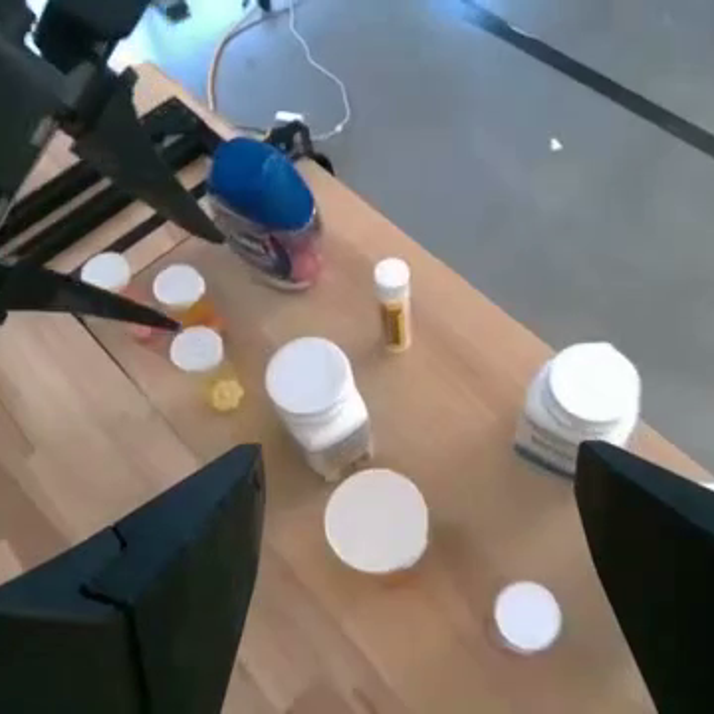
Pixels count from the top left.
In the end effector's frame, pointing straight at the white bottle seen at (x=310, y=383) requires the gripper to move down.
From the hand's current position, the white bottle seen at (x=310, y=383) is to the left.
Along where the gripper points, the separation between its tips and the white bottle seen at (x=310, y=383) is 17.2 cm.
